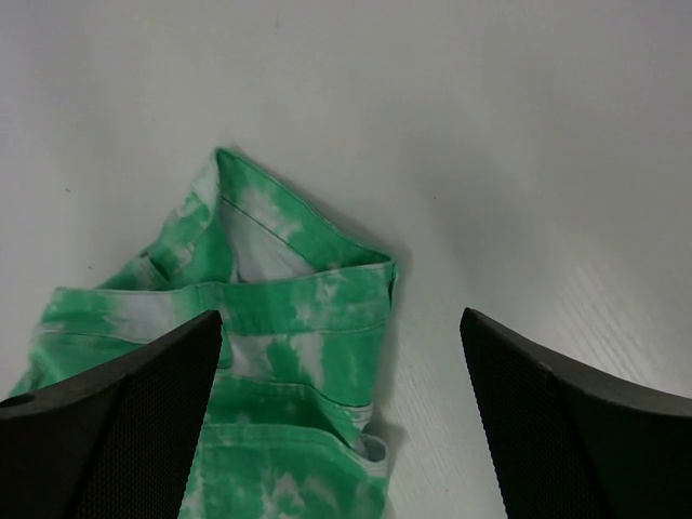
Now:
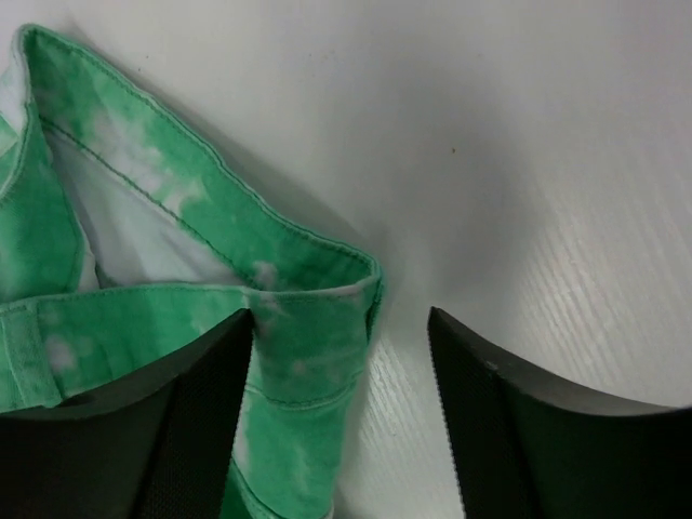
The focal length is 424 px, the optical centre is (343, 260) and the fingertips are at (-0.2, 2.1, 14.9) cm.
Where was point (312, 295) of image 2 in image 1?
[358, 268]
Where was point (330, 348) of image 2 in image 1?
[367, 298]
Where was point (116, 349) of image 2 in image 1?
[247, 318]
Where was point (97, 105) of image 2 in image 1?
[246, 184]
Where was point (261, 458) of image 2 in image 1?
[330, 372]
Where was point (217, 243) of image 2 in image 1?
[307, 255]
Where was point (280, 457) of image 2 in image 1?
[341, 367]
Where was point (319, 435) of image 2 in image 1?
[363, 349]
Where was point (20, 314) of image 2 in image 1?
[207, 288]
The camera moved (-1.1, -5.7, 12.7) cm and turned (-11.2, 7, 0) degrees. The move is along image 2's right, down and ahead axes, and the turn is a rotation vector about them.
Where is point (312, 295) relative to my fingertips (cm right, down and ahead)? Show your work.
Same point in image 1: (358, 268)
Lens distortion: small
Without the rotation = (358, 268) rotated by (11.2, -7, 0) degrees = (306, 184)
Shift in y = 184 - 295 = -111 px
Pixels from centre = 184 - 260 = -76 px
Depth = (focal length * move down - pixels from centre * move ahead) / shift = (424 * (-5.7) - (-76) * 12.7) / (-111) = (-2416.8 - (-965.2)) / (-111) = -1451.6 / (-111) = 13.1 cm
Right of the camera = (x - centre x) * depth / focal length = (312 - 343) * 13.1 / 424 = -1.0 cm
Down from the camera = (y - centre y) * depth / focal length = (295 - 260) * 13.1 / 424 = 1.1 cm
Offset = (right, down, depth) - fingertips = (-1.0, 1.1, 13.1) - (-0.2, 2.1, 14.9) = (-0.8, -1.0, -1.8) cm
If I closed now, would that point be between the fingertips? no
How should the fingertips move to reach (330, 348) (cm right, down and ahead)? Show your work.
Same point in image 1: (367, 298)
Lens distortion: small
Without the rotation = (367, 298) rotated by (11.2, -7, 0) degrees = (315, 215)
Shift in y = 215 - 348 = -133 px
Pixels from centre = 215 - 260 = -45 px
Depth = (focal length * move down - pixels from centre * move ahead) / shift = (424 * (-5.7) - (-45) * 12.7) / (-133) = (-2416.8 - (-571.5)) / (-133) = -1845.3 / (-133) = 13.9 cm
Right of the camera = (x - centre x) * depth / focal length = (330 - 343) * 13.9 / 424 = -0.4 cm
Down from the camera = (y - centre y) * depth / focal length = (348 - 260) * 13.9 / 424 = 2.9 cm
Offset = (right, down, depth) - fingertips = (-0.4, 2.9, 13.9) - (-0.2, 2.1, 14.9) = (-0.2, 0.8, -1.0) cm
If I closed now, would that point be between the fingertips? yes
